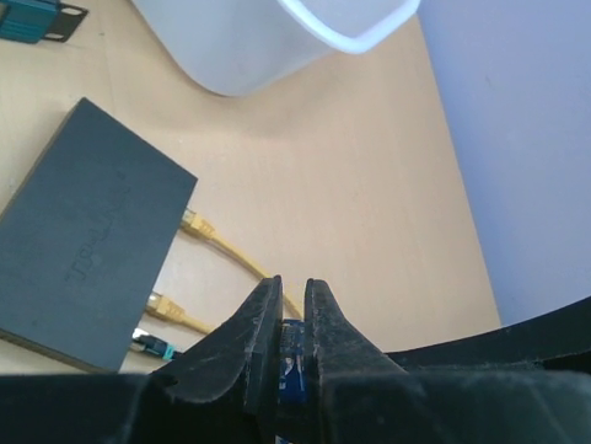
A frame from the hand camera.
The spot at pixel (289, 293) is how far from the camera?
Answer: Approximately 44.5 centimeters.
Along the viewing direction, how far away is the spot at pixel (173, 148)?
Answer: The spot at pixel (173, 148) sits about 39.8 centimeters away.
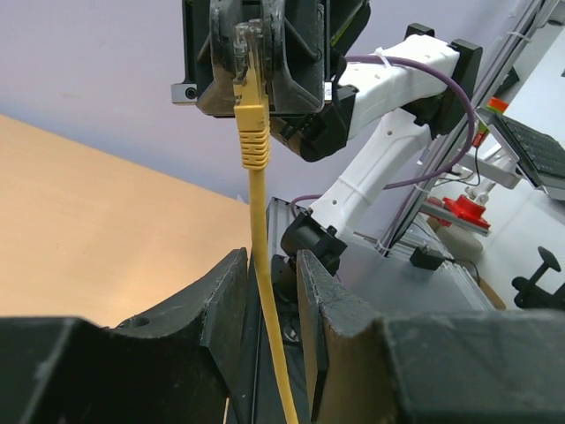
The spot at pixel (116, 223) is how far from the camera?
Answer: Approximately 54.9 centimeters.
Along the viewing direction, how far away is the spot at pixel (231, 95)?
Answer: The spot at pixel (231, 95) sits about 11.4 centimeters away.
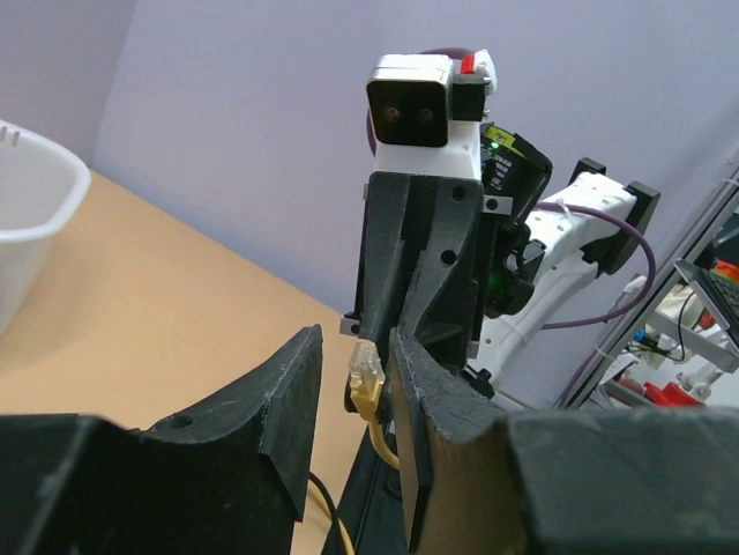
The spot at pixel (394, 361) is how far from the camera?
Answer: Approximately 11.6 centimeters.
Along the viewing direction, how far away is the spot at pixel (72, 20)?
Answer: The spot at pixel (72, 20) sits about 70.5 centimeters away.
